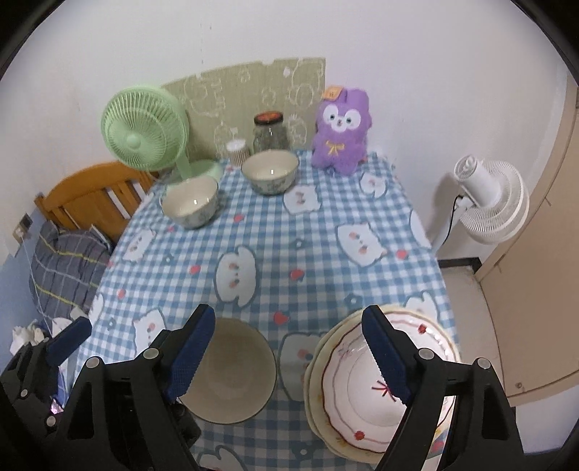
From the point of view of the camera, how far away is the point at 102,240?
798mm

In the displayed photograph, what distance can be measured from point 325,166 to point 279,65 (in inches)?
11.44

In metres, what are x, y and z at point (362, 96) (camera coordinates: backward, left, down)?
(-0.420, -0.177, -0.363)

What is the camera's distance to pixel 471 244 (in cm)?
94.3

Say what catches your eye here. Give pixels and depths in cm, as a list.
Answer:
- tablecloth (290,232): 42.2 cm
- stacked plates (380,391): 21.6 cm

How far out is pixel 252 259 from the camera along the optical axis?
390mm

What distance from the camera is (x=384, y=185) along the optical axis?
46.8 cm

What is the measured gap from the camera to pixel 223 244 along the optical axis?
0.417m

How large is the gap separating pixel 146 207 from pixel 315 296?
1.668 ft

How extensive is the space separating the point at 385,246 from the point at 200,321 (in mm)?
361

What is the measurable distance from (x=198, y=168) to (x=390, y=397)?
66.6cm

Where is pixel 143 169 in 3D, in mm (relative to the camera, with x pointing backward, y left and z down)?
(-417, 337, -184)

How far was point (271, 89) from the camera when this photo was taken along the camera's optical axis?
462 mm

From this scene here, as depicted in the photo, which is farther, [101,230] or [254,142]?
[101,230]

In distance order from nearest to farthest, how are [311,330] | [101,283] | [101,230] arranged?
[311,330] → [101,283] → [101,230]

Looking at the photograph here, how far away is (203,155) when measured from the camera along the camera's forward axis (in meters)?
0.613

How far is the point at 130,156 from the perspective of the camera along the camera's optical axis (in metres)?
0.361

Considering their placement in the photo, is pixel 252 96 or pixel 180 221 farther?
pixel 252 96
